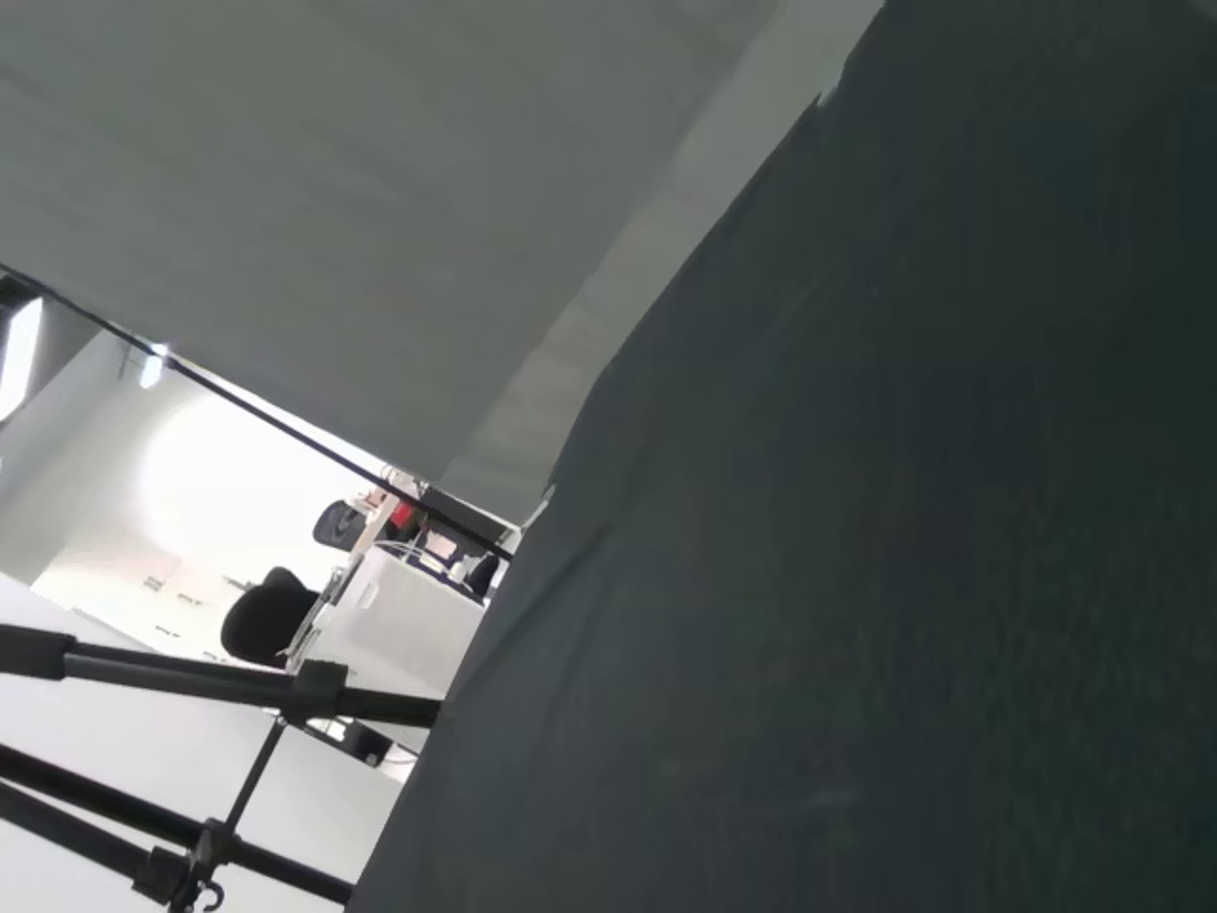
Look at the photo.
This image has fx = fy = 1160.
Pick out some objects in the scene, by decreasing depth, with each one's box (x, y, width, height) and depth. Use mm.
1. black office chair: [312, 500, 55, 52], 8606 mm
2. black office chair: [221, 567, 98, 101], 3574 mm
3. white desk: [289, 548, 194, 203], 2845 mm
4. black tripod: [0, 626, 439, 287], 836 mm
5. gray fabric backdrop: [352, 0, 865, 913], 274 mm

